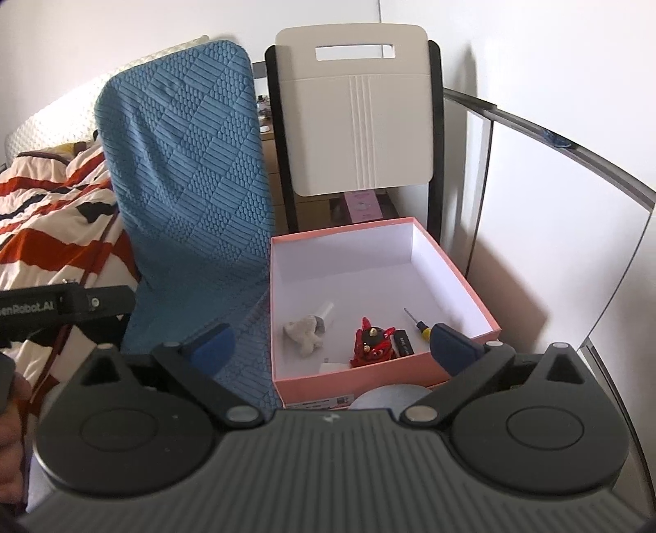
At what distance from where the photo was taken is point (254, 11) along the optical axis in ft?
3.472

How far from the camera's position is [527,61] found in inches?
12.84

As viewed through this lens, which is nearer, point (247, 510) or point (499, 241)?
point (247, 510)

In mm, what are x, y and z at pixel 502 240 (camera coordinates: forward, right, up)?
(502, 316, 35)

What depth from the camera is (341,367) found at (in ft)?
1.363

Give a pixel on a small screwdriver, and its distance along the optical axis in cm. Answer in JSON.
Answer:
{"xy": [419, 324], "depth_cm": 48.2}

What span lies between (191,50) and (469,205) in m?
0.639

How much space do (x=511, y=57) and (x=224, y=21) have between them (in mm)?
1379

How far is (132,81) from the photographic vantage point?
397 millimetres

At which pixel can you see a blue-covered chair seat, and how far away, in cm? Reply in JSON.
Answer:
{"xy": [246, 353], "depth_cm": 48.9}

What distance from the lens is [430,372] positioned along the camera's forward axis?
0.332 meters

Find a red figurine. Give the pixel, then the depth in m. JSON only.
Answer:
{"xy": [371, 342], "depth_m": 0.388}

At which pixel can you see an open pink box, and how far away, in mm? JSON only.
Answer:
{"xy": [459, 287], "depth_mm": 426}

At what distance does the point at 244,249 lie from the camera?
1.976ft

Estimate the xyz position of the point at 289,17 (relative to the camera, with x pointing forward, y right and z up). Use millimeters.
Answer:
(1101, -220, 1177)

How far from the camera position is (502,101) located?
432 millimetres

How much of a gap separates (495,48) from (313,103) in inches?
14.38

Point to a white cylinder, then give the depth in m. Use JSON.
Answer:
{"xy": [326, 314], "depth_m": 0.495}

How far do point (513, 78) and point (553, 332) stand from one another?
428 millimetres

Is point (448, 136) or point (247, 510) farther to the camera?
point (448, 136)

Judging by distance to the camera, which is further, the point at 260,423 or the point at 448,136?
the point at 448,136

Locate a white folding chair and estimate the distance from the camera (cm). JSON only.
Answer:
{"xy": [357, 123], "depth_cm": 50.6}

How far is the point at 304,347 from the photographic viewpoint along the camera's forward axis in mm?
452
